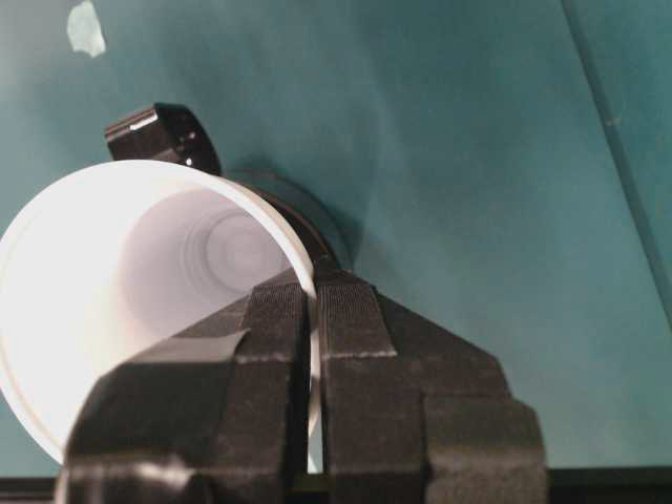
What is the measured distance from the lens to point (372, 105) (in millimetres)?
249

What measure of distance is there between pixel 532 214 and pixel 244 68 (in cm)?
11.9

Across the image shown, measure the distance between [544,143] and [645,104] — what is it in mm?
38

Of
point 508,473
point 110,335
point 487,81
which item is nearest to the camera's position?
point 508,473

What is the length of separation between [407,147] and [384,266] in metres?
0.046

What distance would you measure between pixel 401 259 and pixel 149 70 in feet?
0.382

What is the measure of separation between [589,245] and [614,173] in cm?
2.8

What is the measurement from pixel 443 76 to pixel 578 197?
67 millimetres

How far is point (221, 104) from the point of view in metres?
0.251

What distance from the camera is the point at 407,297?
0.263 metres

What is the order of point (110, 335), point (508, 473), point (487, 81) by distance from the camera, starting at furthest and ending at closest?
1. point (487, 81)
2. point (110, 335)
3. point (508, 473)

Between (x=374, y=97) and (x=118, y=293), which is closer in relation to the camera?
(x=118, y=293)

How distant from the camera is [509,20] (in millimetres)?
240

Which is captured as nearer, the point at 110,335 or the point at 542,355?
the point at 110,335

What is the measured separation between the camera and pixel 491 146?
25.0cm

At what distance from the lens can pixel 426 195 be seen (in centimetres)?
25.5

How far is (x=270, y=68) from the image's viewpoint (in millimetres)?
247

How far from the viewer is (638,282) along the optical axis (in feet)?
0.847

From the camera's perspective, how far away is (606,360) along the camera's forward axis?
265 mm

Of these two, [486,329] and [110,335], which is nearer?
[110,335]

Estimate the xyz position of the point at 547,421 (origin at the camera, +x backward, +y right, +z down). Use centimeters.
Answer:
(-27.2, 8.6, 6.4)

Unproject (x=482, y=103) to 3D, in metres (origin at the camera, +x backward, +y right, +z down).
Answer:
(-0.247, 0.054, -0.057)

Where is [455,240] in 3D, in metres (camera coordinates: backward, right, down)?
(-0.258, 0.047, -0.008)
